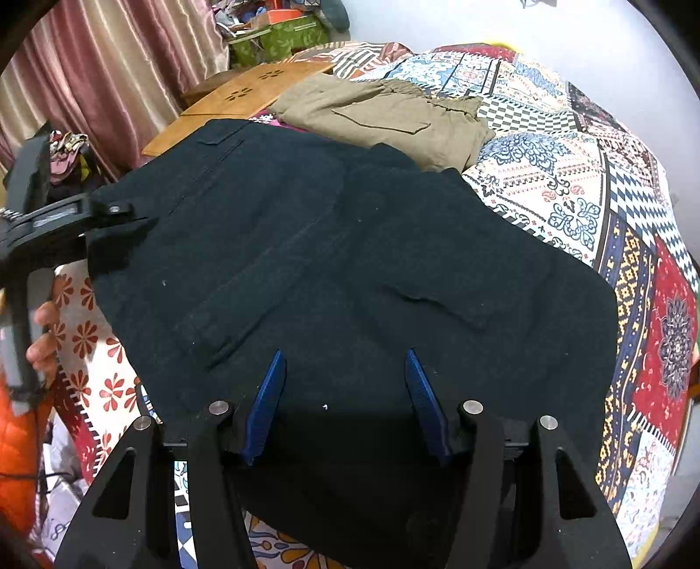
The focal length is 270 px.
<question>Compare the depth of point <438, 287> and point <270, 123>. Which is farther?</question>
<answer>point <270, 123></answer>
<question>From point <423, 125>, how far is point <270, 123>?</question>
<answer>about 9.2 inches</answer>
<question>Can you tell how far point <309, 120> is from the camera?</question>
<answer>about 11.3 inches</answer>
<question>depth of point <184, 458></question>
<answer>about 2.4 inches</answer>
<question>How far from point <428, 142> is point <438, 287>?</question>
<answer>about 6.9 inches</answer>
